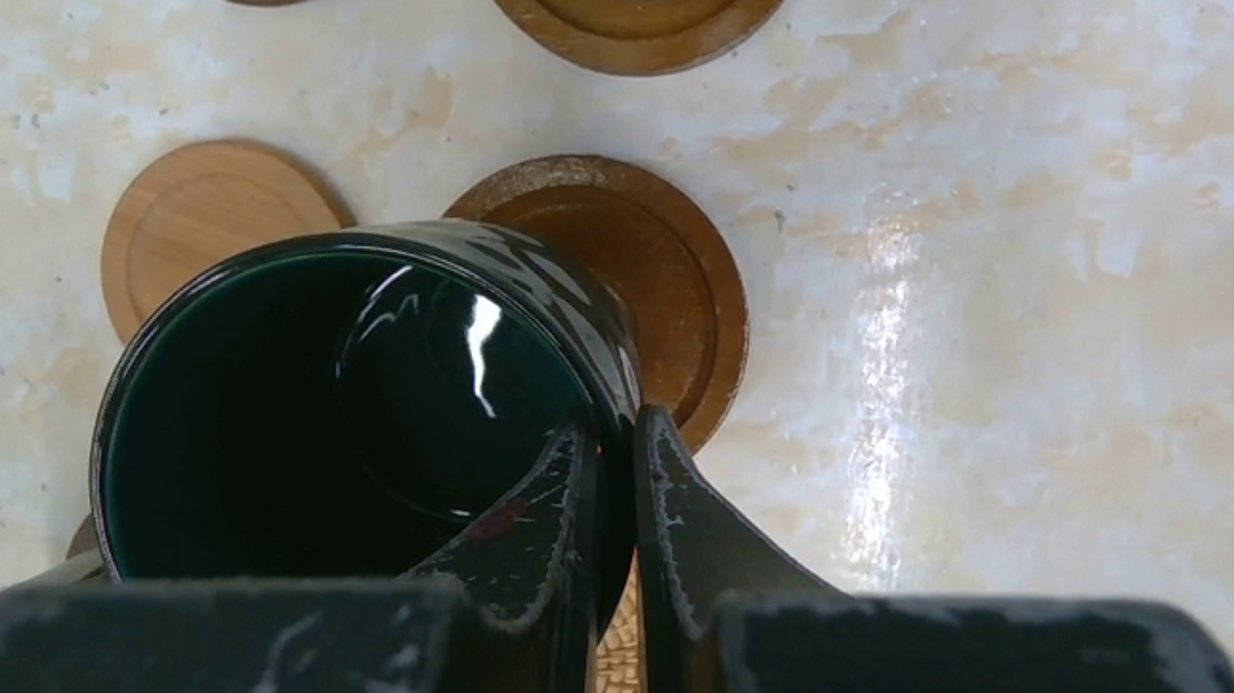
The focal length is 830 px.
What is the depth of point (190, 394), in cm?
14.4
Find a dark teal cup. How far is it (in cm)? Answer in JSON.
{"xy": [354, 377], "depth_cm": 18.3}
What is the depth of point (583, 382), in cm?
12.7
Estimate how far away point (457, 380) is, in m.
0.180
